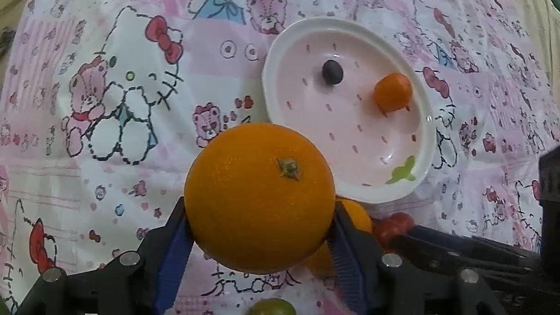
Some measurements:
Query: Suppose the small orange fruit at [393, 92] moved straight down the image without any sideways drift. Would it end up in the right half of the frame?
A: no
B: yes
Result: B: yes
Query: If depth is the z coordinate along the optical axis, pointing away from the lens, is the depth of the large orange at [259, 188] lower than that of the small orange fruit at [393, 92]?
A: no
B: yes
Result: B: yes
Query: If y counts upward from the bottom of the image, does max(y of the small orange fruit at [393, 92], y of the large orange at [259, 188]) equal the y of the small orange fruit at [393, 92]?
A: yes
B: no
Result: A: yes
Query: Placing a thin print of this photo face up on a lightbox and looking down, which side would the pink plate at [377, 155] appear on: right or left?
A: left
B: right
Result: B: right
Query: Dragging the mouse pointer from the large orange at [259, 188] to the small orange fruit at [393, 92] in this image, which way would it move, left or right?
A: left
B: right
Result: B: right
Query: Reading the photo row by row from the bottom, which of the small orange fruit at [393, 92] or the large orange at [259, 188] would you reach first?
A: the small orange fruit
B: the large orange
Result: B: the large orange
